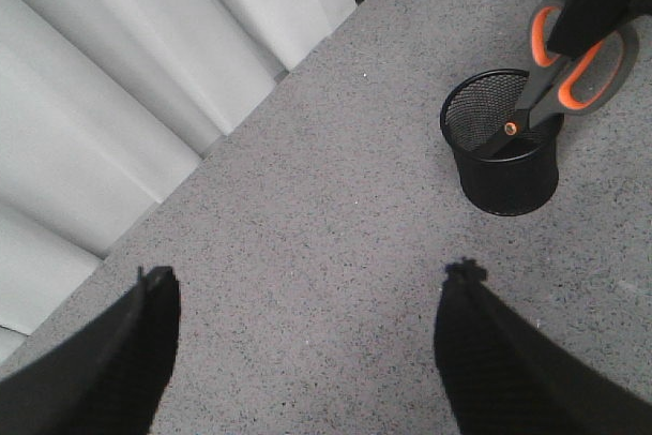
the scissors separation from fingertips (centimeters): 32.1
